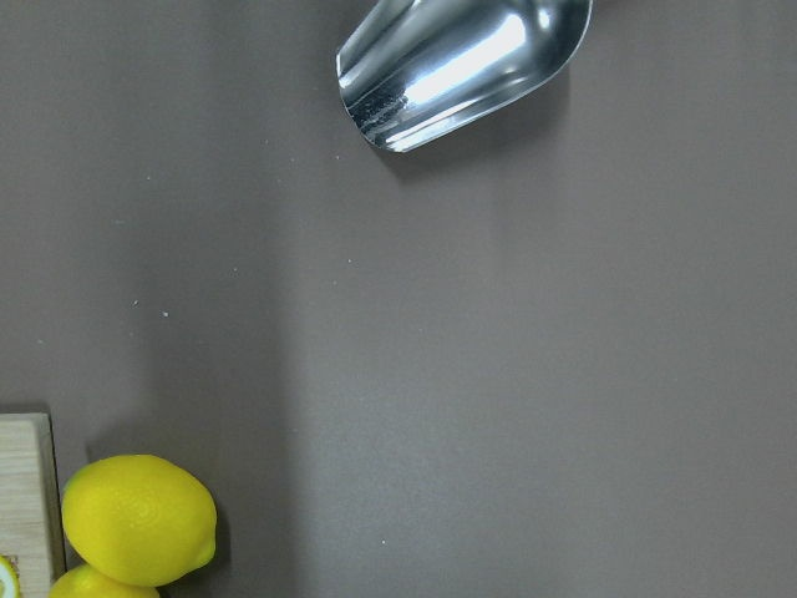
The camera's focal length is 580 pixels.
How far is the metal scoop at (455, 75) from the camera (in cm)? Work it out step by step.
Actual span ≈ 12.3 cm
Edges: (338, 75), (554, 75)
Apparent span = 554 − 338 = 216 px
Depth = focal length × actual span / apparent span = 580 × 12.3 / 216 = 33.0 cm
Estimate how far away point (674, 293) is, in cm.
35.8
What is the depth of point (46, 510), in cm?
35.4
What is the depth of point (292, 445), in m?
0.363
